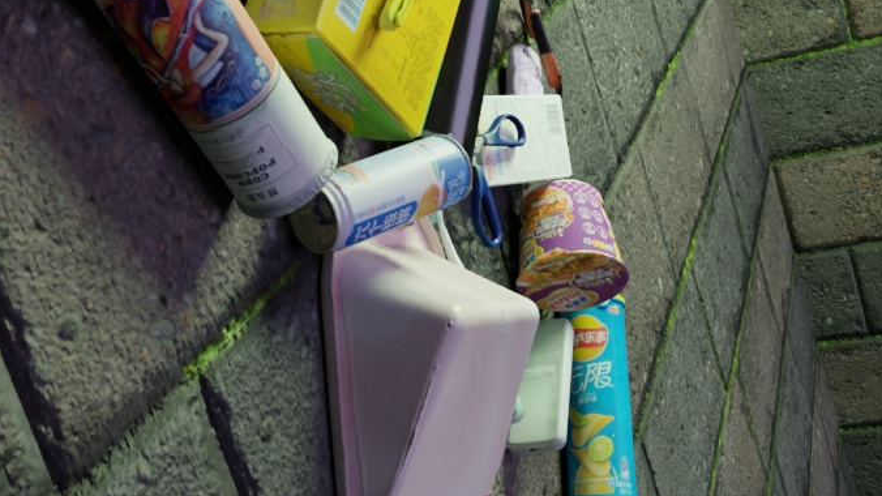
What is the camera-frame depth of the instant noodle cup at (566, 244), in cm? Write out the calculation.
Edges: (569, 178), (569, 312)
Actual span parallel to the image plane ~ 13.2 cm
Span in the image = 312 - 178 = 134 px
Focal length ~ 1200 px
Depth = focal length * actual span / span in the image = 1200 * 13.2 / 134 = 118.2 cm
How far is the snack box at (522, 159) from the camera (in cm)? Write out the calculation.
Edges: (474, 152), (570, 152)
Actual span parallel to the image plane ~ 9.3 cm
Span in the image = 570 - 474 = 96 px
Depth = focal length * actual span / span in the image = 1200 * 9.3 / 96 = 116.2 cm
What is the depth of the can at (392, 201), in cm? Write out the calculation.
Edges: (291, 225), (468, 157)
Actual span parallel to the image plane ~ 13.3 cm
Span in the image = sqrt((468 - 291)**2 + (225 - 157)**2) = 190 px
Depth = focal length * actual span / span in the image = 1200 * 13.3 / 190 = 84.0 cm
